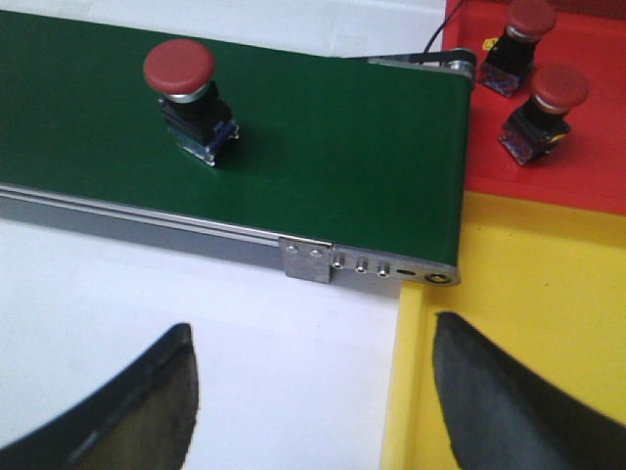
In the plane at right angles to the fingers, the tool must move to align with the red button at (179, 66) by 2.9 inches to the left and 2.3 inches up.
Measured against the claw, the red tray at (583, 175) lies right.
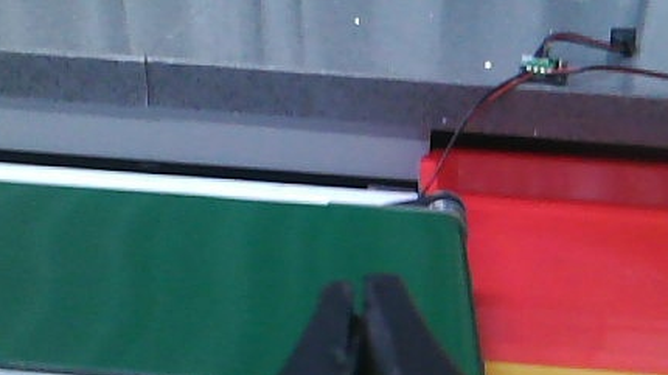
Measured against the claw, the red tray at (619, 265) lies right.
